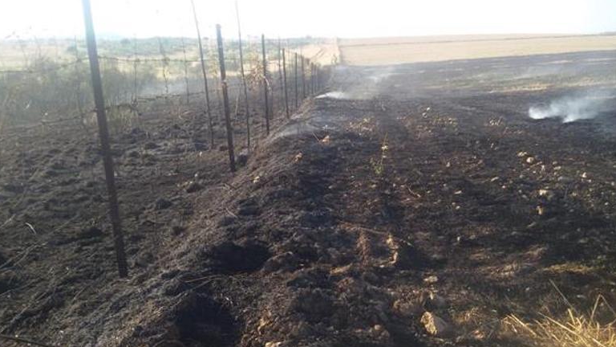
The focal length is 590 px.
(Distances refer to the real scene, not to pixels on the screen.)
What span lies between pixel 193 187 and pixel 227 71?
2876cm

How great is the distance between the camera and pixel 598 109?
13129 mm

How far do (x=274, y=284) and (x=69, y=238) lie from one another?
280cm

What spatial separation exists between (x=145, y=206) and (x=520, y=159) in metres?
5.14

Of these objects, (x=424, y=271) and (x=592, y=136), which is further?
(x=592, y=136)

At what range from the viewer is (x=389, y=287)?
4.36 m

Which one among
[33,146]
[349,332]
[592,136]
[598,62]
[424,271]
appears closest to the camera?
[349,332]

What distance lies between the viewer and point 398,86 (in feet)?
82.3

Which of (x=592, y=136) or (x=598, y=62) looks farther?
(x=598, y=62)

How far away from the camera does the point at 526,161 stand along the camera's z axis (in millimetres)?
8056

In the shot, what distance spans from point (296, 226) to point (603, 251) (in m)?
2.66

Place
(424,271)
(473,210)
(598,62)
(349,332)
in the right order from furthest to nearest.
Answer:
(598,62) → (473,210) → (424,271) → (349,332)

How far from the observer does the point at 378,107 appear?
1627 centimetres

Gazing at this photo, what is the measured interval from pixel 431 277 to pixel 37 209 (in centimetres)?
507

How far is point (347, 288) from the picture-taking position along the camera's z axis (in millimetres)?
4179

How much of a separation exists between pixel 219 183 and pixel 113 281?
346cm

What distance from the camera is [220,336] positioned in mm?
3750

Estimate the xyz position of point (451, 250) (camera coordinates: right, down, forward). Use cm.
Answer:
(127, 67, 513)

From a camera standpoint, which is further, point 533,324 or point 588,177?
point 588,177

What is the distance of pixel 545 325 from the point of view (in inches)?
146

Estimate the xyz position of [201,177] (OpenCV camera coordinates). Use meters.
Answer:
(-1.57, 0.07, 8.71)

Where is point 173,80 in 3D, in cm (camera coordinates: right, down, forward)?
(-659, -454, 2894)

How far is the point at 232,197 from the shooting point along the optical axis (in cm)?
703
